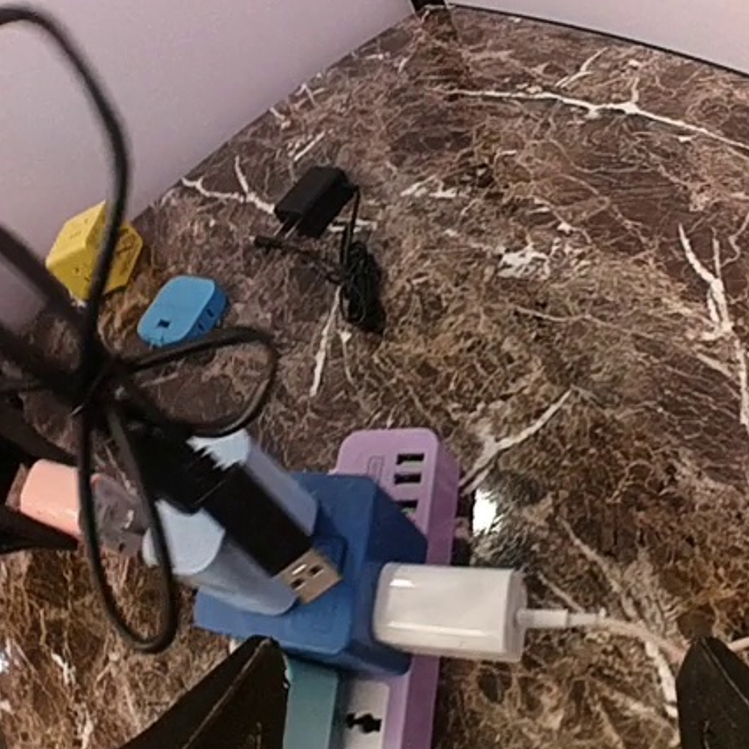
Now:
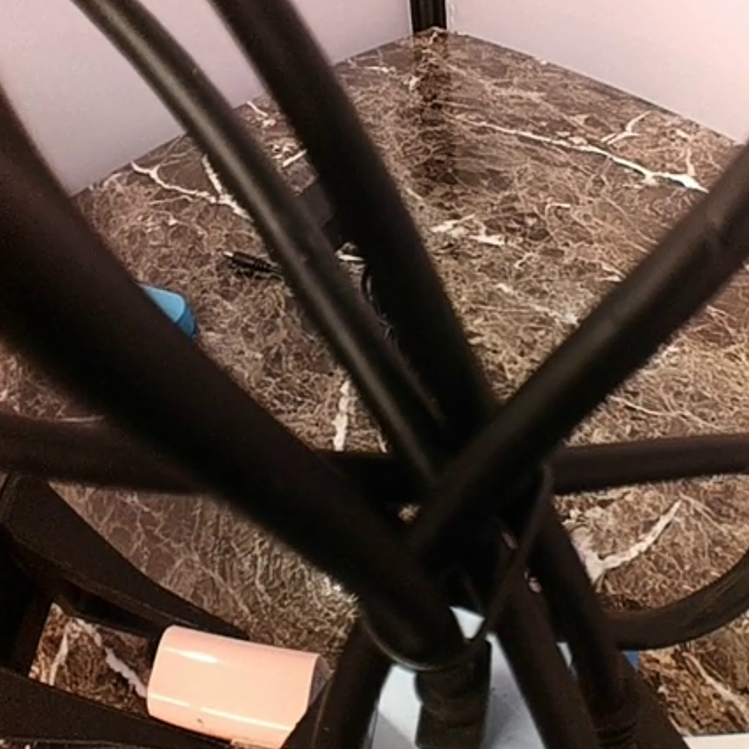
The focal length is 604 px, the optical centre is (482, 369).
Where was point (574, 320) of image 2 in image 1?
[502, 251]
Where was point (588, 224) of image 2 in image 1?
[528, 165]
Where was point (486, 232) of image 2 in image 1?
[442, 188]
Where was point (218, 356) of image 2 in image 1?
[242, 320]
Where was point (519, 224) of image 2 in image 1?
[470, 176]
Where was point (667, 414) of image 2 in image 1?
[569, 319]
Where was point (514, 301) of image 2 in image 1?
[456, 242]
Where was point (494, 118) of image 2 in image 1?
[465, 83]
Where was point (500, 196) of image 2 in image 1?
[458, 154]
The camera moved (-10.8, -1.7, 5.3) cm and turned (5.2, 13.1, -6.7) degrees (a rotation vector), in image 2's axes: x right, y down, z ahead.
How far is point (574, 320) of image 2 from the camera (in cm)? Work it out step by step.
In image 1: (502, 251)
Lens distortion: small
Without the rotation = (502, 251) rotated by (-5.2, -13.1, 6.7) degrees = (374, 301)
Disparity in x = 374 − 574 = -200 px
Pixels from centre = 374 − 482 = -108 px
Depth = (focal length × move right − pixels from centre × move ahead) / disparity = (604 × (-10.8) − (-108) × 5.3) / (-200) = (-6523.2 − (-572.4)) / (-200) = -5950.8 / (-200) = 29.8 cm
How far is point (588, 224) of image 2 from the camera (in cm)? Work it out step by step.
In image 1: (528, 165)
Lens distortion: too large to triangulate
Depth ≈ 34.9 cm
